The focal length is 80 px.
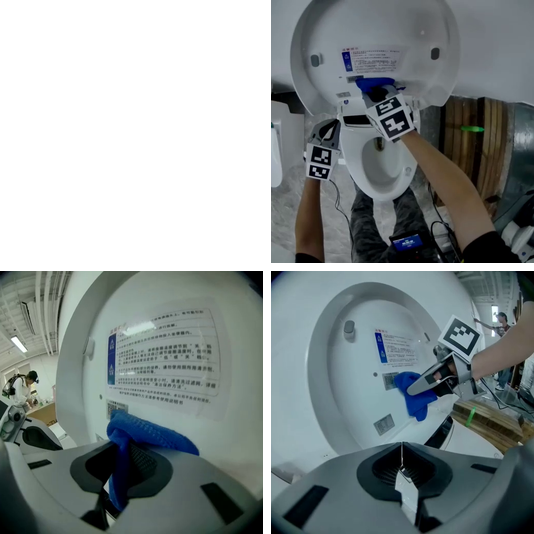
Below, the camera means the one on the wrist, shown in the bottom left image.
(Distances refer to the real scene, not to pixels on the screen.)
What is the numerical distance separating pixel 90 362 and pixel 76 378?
0.216ft

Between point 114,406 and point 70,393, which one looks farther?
point 70,393

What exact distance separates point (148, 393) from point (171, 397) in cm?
2.4

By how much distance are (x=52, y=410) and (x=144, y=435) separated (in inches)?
42.24

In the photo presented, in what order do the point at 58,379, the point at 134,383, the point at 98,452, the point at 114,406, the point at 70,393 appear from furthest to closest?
the point at 70,393 > the point at 58,379 > the point at 114,406 > the point at 134,383 > the point at 98,452

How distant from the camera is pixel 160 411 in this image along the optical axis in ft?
0.25

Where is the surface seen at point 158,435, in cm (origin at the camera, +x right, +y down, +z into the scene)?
(3.2, 3.7, 8.5)

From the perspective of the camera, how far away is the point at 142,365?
0.08 meters

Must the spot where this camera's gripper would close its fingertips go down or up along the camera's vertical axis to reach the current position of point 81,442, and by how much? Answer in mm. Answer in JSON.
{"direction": "down", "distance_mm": 83}

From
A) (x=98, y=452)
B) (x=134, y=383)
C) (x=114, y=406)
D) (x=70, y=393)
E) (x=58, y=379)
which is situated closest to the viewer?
(x=98, y=452)

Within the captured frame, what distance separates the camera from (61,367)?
13.5 centimetres

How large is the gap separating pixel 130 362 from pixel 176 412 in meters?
0.08

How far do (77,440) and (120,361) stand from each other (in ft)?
0.88

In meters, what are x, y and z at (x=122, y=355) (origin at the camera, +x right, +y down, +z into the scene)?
(-0.012, -0.062, 0.094)

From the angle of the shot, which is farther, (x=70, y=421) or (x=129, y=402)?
(x=70, y=421)

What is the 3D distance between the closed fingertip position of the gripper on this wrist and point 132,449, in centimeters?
2.5

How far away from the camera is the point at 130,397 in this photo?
9.8 cm

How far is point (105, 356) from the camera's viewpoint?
11.4 centimetres

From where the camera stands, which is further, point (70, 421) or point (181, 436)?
point (70, 421)

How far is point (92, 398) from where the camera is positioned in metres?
0.16

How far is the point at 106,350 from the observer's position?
0.359 ft

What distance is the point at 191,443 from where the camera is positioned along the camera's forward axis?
0.235 feet

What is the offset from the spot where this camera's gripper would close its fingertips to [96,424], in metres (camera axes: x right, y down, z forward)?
(-0.067, -0.001, 0.065)

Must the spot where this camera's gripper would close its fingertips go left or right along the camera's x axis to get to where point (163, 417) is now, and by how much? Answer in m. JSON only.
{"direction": "right", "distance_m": 0.048}

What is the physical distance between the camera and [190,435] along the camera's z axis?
6.0 cm

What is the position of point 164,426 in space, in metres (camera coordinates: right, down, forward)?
(0.034, 0.025, 0.077)

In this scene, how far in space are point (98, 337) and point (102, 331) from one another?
1.5 centimetres
